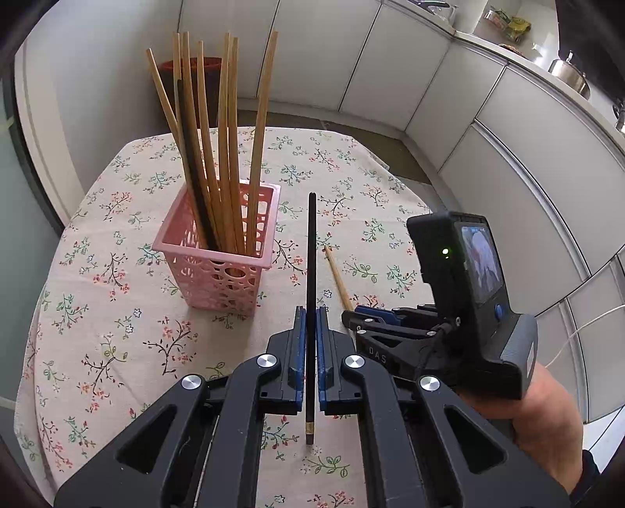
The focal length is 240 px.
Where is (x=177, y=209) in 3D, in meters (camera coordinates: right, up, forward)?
(-0.094, 0.033, 0.147)

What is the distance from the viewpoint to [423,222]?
0.12 meters

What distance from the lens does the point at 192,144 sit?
0.14 m

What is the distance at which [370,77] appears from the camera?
867 millimetres

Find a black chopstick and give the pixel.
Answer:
[311,254]

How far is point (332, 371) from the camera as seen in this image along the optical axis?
0.254 feet

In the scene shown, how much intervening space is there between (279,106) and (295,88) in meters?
0.12

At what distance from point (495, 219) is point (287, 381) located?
0.91 meters

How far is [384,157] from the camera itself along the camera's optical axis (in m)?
1.02

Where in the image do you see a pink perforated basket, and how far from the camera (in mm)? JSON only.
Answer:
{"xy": [219, 270], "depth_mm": 155}

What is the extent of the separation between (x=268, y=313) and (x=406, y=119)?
128.0 centimetres

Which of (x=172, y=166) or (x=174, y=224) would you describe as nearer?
(x=174, y=224)

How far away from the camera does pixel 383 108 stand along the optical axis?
1.02 metres

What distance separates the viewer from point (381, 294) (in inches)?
10.80

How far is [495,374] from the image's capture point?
0.271ft

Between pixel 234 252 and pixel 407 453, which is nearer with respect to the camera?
pixel 407 453

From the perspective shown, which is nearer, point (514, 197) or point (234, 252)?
point (234, 252)

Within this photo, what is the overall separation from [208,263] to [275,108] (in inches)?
43.14

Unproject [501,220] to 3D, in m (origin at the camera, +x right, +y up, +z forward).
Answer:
(0.656, 0.124, 0.641)

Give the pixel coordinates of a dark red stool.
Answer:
(195, 74)
